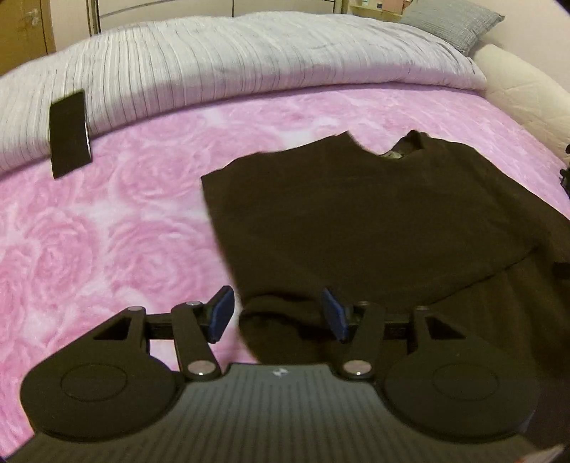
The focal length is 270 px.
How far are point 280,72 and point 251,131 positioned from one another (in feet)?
0.551

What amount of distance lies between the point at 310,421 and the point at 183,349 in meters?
0.041

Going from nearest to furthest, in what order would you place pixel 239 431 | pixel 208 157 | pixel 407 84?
pixel 239 431
pixel 208 157
pixel 407 84

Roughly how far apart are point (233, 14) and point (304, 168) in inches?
61.62

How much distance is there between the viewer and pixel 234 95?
1.328 feet

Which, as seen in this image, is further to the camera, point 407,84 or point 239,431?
point 407,84

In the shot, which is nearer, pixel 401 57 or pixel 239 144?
pixel 239 144

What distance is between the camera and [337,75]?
1.505 feet

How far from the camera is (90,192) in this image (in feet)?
0.827

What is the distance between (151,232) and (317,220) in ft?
0.495

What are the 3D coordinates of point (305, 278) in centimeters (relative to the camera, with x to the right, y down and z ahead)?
(1.6, 3.3, 19.0)

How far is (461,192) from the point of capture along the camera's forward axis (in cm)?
27.1

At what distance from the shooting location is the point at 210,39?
37.7cm

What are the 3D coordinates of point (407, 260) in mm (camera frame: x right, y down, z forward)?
(107, 23, 210)

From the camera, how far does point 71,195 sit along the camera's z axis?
24.7cm

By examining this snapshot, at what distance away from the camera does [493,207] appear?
261mm

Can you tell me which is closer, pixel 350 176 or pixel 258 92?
pixel 350 176

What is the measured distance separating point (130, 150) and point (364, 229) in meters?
0.304

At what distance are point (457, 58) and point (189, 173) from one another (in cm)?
96.2

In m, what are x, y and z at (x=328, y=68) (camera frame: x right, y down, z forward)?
(0.091, -0.319, 0.443)

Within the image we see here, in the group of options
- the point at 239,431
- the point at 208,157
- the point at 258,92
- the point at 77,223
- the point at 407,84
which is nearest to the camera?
the point at 239,431

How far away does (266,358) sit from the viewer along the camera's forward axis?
0.516ft

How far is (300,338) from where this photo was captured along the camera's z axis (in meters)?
0.165
